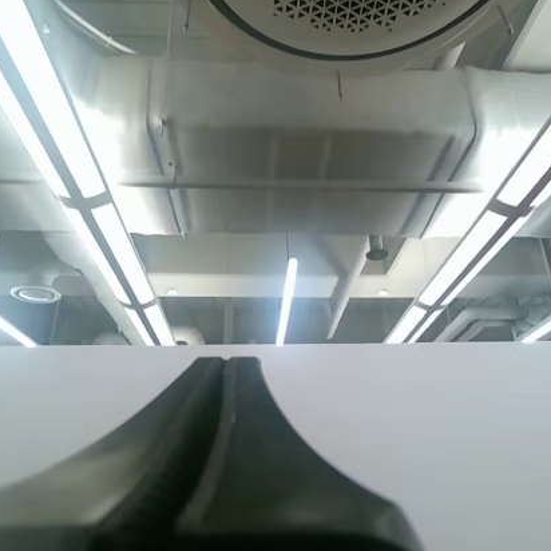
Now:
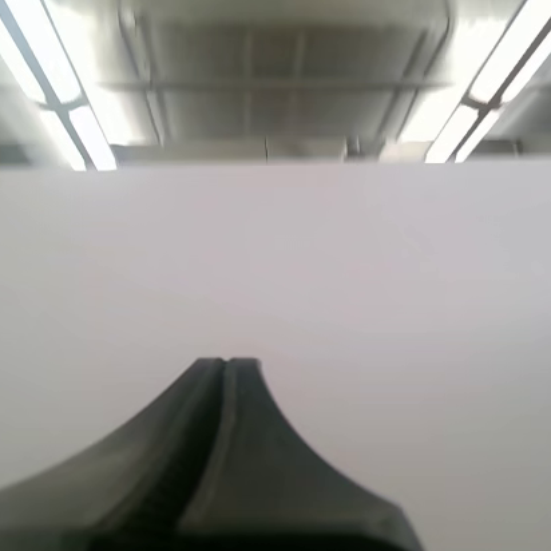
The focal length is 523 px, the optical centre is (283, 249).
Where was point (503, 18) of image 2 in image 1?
[532, 127]
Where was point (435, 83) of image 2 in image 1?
[461, 188]
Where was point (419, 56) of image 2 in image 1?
[445, 162]
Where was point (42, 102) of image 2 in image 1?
[65, 196]
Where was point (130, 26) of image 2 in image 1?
[157, 128]
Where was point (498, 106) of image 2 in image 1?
[527, 212]
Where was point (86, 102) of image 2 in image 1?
[109, 199]
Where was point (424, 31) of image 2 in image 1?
[451, 138]
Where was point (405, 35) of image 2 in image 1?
[432, 141]
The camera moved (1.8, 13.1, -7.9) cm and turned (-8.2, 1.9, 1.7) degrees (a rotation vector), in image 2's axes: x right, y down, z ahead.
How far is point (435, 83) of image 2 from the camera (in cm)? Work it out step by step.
Same point in image 1: (461, 188)
Lens distortion: small
Corrected for the turn = (461, 188) rotated by (8.2, -1.9, -1.7) degrees = (443, 106)
Parallax in y = 106 - 83 = 23 px
Pixels from centre = 106 - 249 = -143 px
Depth = (focal length * move down - pixels from centre * move ahead) / parallax = (523 * 13.1 - (-143) * (-7.9)) / 23 = (6851.3 - 1129.7) / 23 = 5721.6 / 23 = 248.8 cm
